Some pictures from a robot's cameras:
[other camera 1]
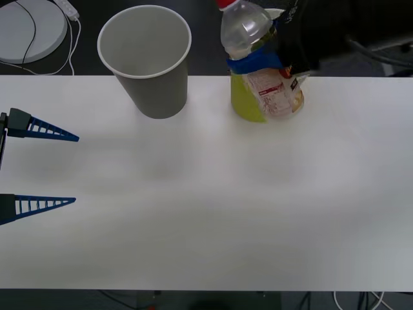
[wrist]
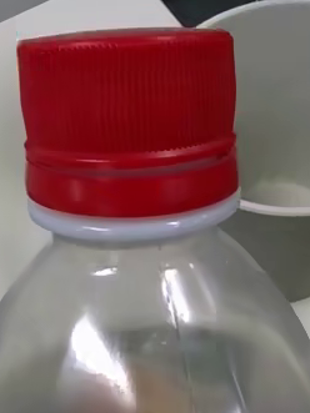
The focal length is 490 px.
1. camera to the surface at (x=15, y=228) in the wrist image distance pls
about 62.0cm
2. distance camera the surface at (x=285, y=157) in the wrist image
about 56.0cm
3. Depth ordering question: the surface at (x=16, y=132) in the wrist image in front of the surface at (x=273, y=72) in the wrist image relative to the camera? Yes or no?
no
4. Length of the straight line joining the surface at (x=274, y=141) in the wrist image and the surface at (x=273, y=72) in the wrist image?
about 9.4cm
